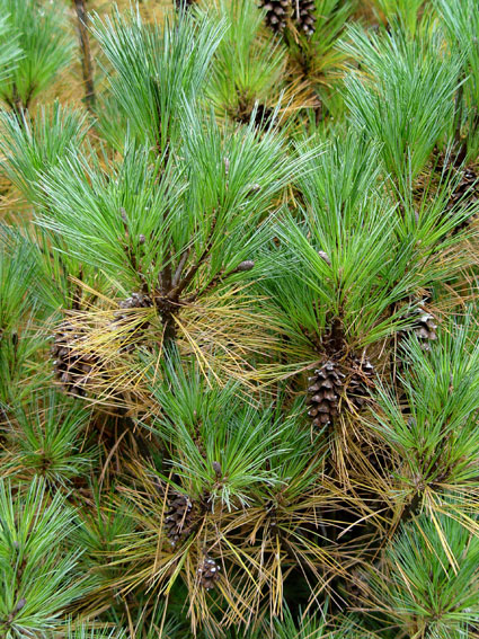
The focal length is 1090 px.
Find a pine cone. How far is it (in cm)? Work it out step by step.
Location: (71, 360)
Edges: (62, 322), (79, 396)
Span in the image = sqrt((79 - 62)^2 + (396 - 322)^2) = 76 px
True span: about 9.9 cm
Depth = focal length * true span / span in the image = 1090 * 9.9 / 76 = 142.0 cm
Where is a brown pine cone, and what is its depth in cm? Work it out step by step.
Location: (325, 393)
Edges: (318, 426), (330, 361)
Span in the image = sqrt((330 - 318)^2 + (426 - 361)^2) = 66 px
True span: about 8.2 cm
Depth = focal length * true span / span in the image = 1090 * 8.2 / 66 = 135.4 cm
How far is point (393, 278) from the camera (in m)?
1.31
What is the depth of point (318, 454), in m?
1.46
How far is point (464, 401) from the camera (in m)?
1.28
